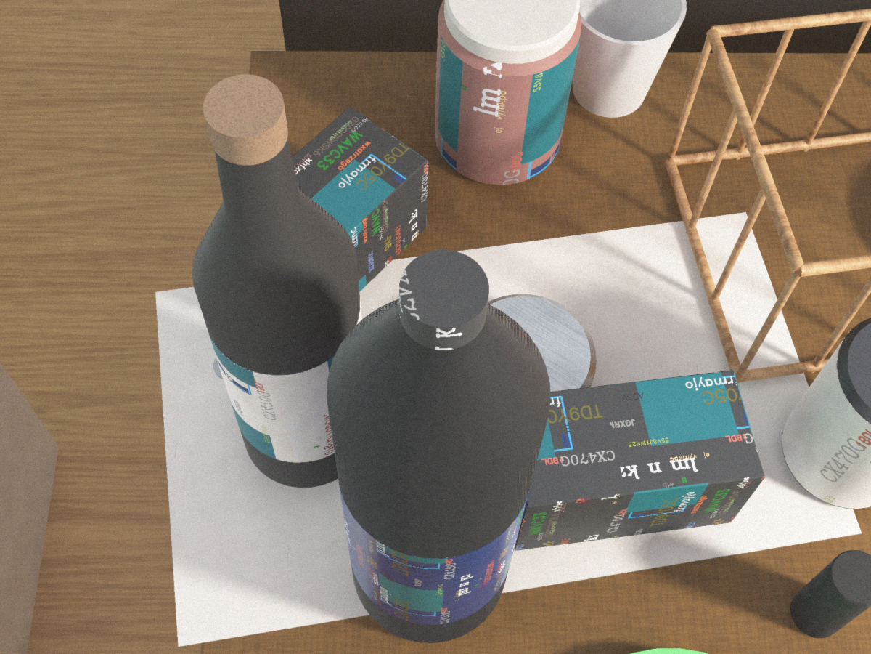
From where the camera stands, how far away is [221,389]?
27.71 inches

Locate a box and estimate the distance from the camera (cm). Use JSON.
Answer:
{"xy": [641, 461], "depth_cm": 60.7}

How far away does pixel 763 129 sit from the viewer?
2.657 ft

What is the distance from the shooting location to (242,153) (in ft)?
1.409

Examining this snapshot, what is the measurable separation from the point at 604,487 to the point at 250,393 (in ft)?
0.624

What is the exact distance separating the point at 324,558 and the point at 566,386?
171 mm

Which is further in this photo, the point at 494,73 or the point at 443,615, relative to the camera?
the point at 494,73

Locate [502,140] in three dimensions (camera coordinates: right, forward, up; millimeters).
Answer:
(43, 733, 119)

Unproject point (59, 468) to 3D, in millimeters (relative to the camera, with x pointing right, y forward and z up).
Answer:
(-490, 1494, -184)

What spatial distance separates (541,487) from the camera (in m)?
0.598

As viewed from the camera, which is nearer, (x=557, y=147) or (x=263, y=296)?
(x=263, y=296)

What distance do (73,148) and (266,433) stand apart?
4.145ft

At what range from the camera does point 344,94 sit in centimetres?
81.7

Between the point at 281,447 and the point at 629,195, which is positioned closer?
the point at 281,447

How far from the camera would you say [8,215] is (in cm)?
168.0

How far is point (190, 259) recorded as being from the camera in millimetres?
1651

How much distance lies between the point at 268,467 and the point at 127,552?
86.0 centimetres

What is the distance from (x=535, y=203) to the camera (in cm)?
77.5
